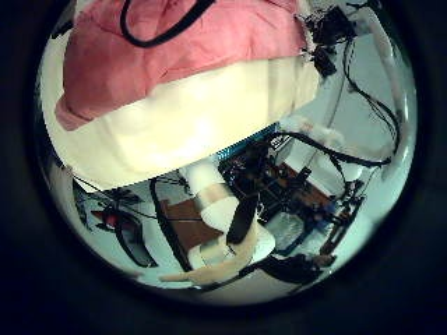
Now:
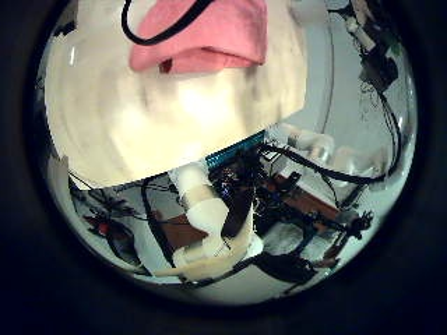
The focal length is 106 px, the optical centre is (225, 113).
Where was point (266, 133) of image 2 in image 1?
[277, 124]
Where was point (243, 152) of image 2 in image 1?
[253, 143]
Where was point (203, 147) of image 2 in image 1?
[214, 144]
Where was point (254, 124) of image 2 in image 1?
[266, 118]
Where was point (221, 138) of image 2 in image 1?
[232, 134]
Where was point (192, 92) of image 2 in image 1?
[201, 88]
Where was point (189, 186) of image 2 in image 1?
[200, 186]
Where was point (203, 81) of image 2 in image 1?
[214, 75]
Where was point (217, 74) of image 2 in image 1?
[229, 66]
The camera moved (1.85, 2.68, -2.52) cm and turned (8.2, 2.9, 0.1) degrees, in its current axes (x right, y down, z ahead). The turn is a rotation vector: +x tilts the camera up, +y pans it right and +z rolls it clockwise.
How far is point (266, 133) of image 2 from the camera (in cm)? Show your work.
Same point in image 1: (277, 124)
Lens distortion: small
Without the rotation = (277, 124) rotated by (-8.2, -2.9, -0.1) degrees = (272, 139)
Disparity in x = 272 - 266 = 6 px, too small to triangulate
Estimated depth ≈ 51.7 cm
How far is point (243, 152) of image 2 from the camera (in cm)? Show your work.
Same point in image 1: (253, 143)
Lens distortion: small
Without the rotation = (253, 143) rotated by (-8.2, -2.9, -0.1) degrees = (249, 160)
Disparity in y = 160 - 152 = 8 px, too small to triangulate
Estimated depth ≈ 46.5 cm
